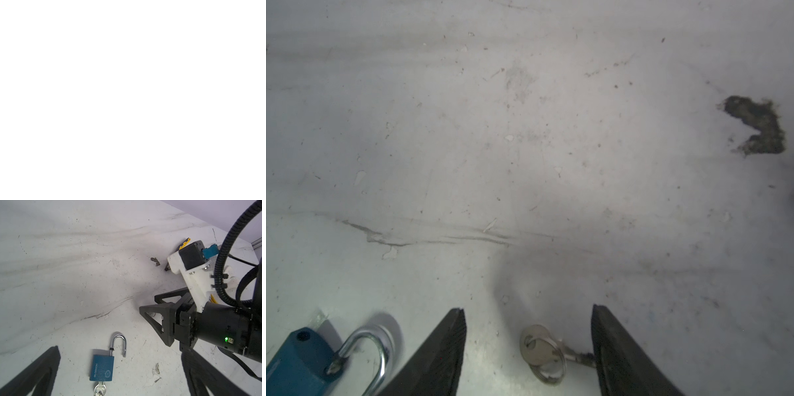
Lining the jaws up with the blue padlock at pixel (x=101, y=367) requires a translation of 32 millimeters to the left and 121 millimeters down.
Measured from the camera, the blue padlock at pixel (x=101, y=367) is 207 millimeters away.
